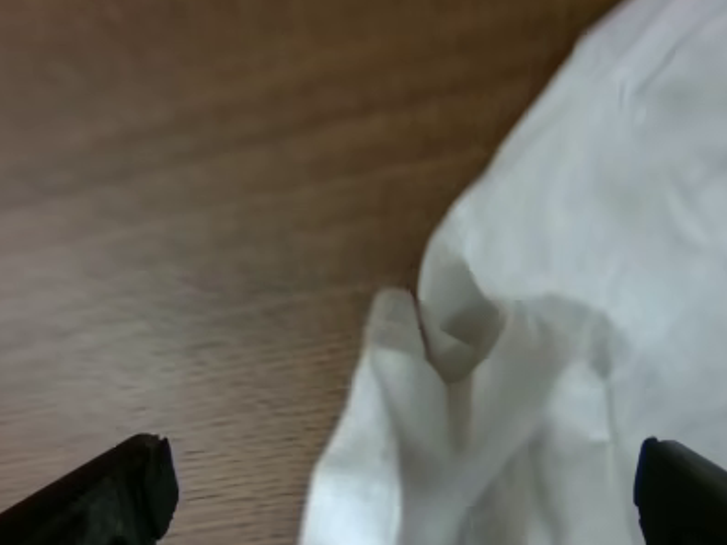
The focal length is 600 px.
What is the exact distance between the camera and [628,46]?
13.2cm

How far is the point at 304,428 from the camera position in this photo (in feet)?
0.498

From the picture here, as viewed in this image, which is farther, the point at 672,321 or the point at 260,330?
the point at 260,330

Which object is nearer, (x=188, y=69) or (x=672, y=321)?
(x=672, y=321)

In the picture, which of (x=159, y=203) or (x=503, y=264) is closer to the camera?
(x=503, y=264)

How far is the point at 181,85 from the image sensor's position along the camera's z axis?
16.4 centimetres

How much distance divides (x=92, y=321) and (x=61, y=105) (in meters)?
0.062

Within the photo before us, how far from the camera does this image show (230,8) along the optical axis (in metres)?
0.160

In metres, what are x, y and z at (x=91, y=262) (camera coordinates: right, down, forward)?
(-0.074, -0.003, 0.169)

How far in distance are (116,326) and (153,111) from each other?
0.059 meters

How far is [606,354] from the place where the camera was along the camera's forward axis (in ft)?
0.439

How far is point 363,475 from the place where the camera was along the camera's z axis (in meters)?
0.144

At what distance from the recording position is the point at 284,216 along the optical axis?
0.155m

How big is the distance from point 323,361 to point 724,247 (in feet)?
0.321

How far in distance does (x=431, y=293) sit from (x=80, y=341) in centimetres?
9.8

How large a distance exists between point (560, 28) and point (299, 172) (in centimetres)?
7.4

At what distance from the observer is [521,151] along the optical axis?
13.9 cm

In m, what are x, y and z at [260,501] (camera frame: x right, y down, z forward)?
(-0.025, 0.057, 0.154)

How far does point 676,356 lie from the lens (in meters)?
0.130

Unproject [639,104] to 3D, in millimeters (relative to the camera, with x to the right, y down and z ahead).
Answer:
(64, -39, 132)

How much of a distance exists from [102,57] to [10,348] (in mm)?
86
